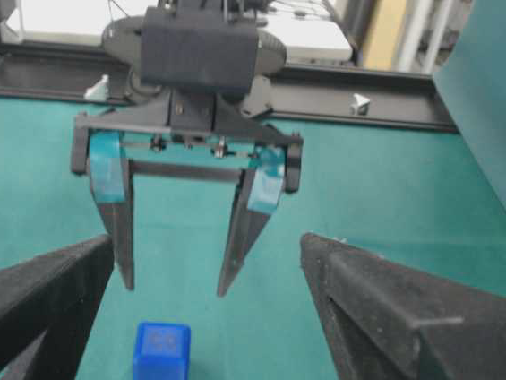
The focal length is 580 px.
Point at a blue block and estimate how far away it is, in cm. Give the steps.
Position in the image: (162, 344)
Edges: (133, 357), (188, 360)
Span in the image = √((188 - 133)² + (360 - 357)²) = 55 px
Real span ≈ 3.8 cm
Distance from the camera = focal length × real span / span in the image = 580 × 3.8 / 55 = 40.1 cm
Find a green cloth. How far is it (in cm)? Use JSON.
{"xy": [407, 196], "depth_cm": 65.5}
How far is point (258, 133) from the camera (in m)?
0.32
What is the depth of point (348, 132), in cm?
73.8
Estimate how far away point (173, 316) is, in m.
0.49
